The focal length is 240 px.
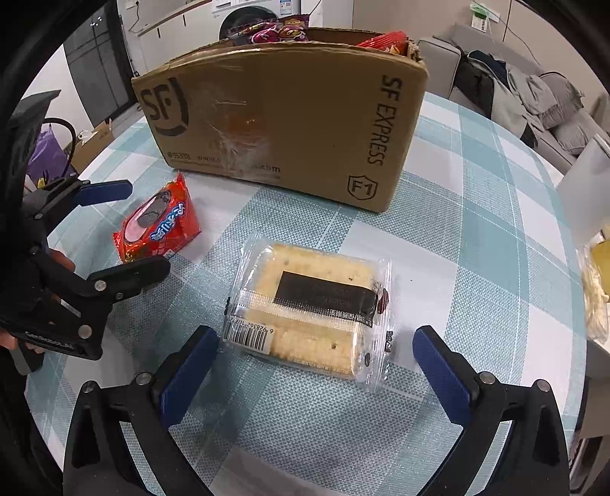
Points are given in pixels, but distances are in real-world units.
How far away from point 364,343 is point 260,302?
52 millimetres

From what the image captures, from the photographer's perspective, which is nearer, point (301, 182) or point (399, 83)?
point (399, 83)

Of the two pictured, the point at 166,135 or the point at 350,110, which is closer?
the point at 350,110

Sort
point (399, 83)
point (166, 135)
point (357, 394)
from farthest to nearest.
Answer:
point (166, 135)
point (357, 394)
point (399, 83)

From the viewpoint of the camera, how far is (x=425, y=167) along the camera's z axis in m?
0.189

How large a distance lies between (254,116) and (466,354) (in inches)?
7.40

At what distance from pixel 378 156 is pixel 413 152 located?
0.405 ft

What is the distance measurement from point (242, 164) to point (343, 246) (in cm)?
9.5

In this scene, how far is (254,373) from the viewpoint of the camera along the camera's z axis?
10.9cm

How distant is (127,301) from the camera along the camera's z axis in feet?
0.396

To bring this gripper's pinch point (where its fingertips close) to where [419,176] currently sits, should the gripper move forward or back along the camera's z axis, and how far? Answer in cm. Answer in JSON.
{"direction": "forward", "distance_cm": 5.3}

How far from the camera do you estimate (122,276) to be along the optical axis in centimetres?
8.2

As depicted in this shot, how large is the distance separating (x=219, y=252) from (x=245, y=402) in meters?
0.091

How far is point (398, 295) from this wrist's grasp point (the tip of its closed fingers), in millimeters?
51

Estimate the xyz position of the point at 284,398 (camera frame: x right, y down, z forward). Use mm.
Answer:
(-15, 67, 103)

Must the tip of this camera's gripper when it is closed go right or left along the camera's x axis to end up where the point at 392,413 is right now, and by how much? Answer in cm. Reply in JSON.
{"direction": "right", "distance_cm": 3.9}

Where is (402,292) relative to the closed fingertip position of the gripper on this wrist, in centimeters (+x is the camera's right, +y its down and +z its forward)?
(5.0, -2.0, 0.2)

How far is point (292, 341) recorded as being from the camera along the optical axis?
99mm

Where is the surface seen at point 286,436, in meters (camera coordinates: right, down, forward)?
(-0.015, 0.086, 0.093)

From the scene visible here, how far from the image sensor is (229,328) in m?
0.102

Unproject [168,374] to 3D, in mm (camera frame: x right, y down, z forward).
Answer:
(-52, 39, 64)

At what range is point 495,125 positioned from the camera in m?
0.280

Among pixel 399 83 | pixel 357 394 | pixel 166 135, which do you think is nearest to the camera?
pixel 399 83

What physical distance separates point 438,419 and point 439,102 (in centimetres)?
44.0

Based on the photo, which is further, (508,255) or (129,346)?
(508,255)

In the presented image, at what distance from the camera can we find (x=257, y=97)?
0.331 feet

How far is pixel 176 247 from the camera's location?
0.133 meters
